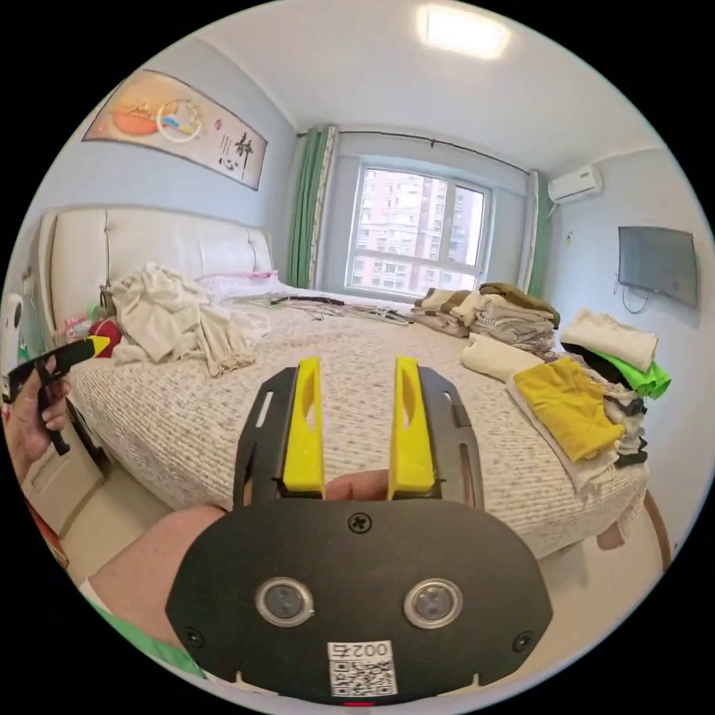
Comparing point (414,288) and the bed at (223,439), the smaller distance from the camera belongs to the bed at (223,439).
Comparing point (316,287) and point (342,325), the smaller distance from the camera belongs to point (342,325).
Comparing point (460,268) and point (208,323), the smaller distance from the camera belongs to point (208,323).
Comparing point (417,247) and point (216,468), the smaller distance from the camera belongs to point (216,468).
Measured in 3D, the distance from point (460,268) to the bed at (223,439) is 3.3 m.
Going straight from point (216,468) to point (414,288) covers 3.1 m.
